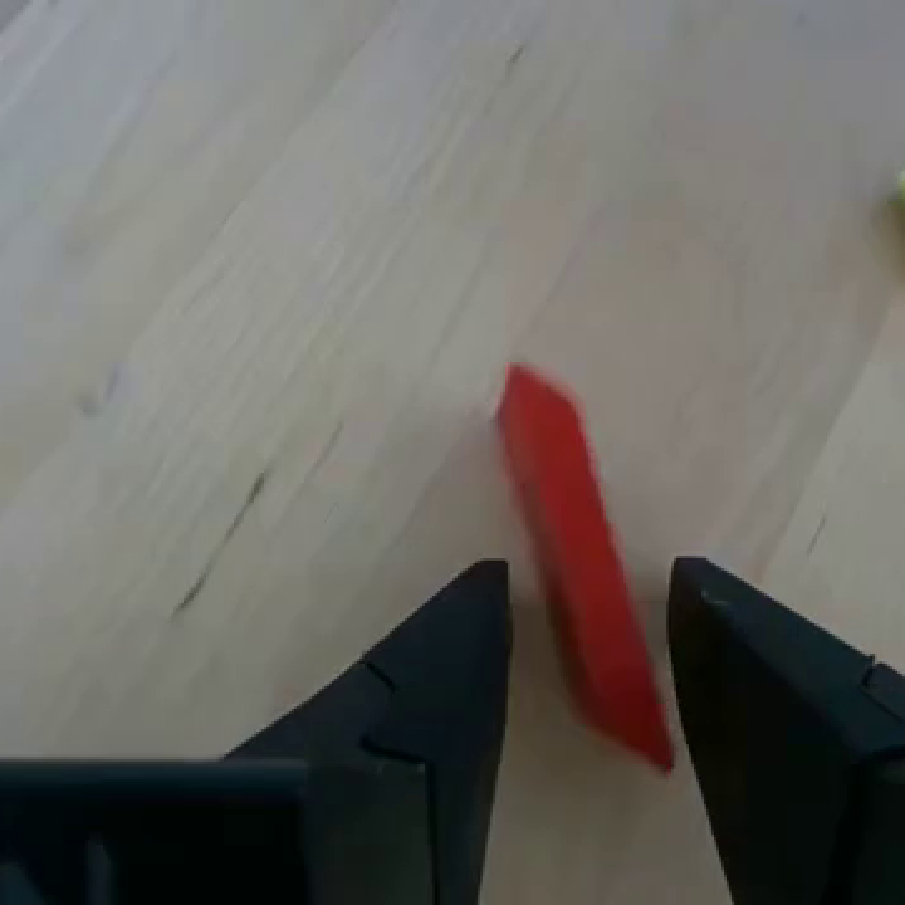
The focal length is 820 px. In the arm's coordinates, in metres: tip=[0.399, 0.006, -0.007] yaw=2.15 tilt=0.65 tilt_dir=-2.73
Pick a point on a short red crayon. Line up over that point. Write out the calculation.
Short red crayon: at (579, 566)
Where the gripper would land: (588, 602)
Gap right in the picture ≈ -0.004 m
Gap up in the picture ≈ 0.003 m
Picture right, in the arm's axes = (cos(yaw), sin(yaw)) = (cos(2.15), sin(2.15)) = (-0.547, 0.837)
Picture up, in the arm's axes = (-sin(yaw), cos(yaw)) = (-0.837, -0.547)
Move = gap right × picture right + gap up × picture up = -0.004 × (-0.547, 0.837) + 0.003 × (-0.837, -0.547) = (0.000, -0.005) m
Target = tip + move = (0.399, 0.006) + (0.000, -0.005) = (0.399, 0.001) m
Distance to move = √(0.000² + (-0.005)²) = 0.005 m
Lined up before the move (within 0.02 m)? 0.005 < 0.02, so yes
